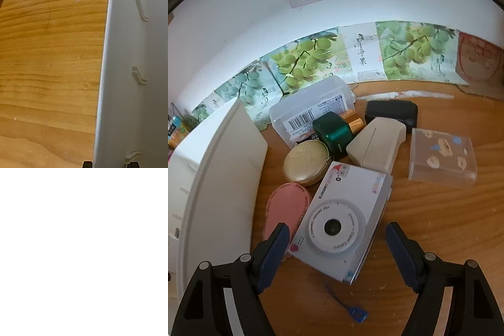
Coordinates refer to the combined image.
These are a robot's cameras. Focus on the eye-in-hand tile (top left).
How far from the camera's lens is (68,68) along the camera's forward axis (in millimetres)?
172

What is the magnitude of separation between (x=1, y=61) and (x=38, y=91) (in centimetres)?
6.7

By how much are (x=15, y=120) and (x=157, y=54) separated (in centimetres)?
14.2

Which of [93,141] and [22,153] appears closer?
[93,141]

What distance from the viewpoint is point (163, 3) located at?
0.153 m

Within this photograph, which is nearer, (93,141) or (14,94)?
(93,141)

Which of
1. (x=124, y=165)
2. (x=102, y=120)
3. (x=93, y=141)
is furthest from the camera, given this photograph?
(x=93, y=141)

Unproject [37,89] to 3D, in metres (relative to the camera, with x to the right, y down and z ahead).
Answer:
(-0.043, 0.005, 0.178)

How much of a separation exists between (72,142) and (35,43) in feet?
0.343

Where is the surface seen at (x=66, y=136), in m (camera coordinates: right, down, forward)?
(-0.015, 0.044, 0.158)

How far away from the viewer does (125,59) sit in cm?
11.4

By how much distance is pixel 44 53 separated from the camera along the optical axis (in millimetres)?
185

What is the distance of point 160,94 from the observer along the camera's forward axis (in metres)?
0.137

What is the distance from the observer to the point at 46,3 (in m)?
0.201

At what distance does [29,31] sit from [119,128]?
0.148 meters

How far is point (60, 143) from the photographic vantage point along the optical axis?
15.9cm

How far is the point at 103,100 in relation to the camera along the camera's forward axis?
8.8cm
